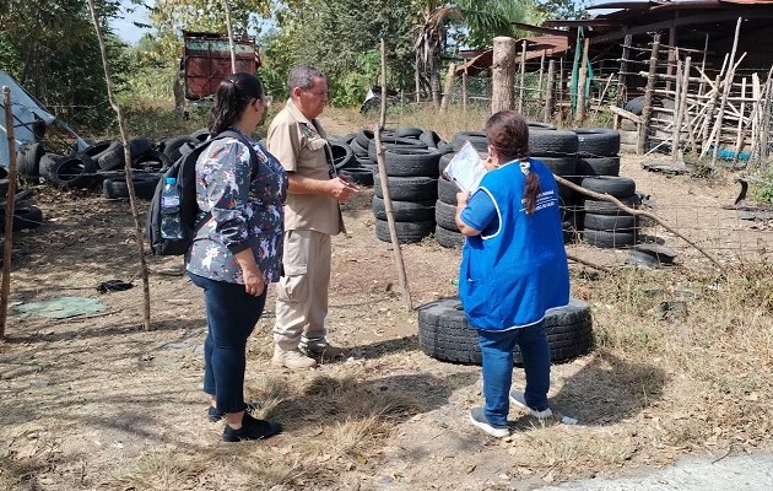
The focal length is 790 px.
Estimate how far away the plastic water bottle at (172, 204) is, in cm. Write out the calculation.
Opposite edges: (168, 177), (171, 239)
Physical size ≈ 28.4 cm
Apparent size = √((171 - 168)² + (239 - 177)²) = 62 px
Depth = focal length × physical size / apparent size = 790 × 28.4 / 62 = 361.9 cm
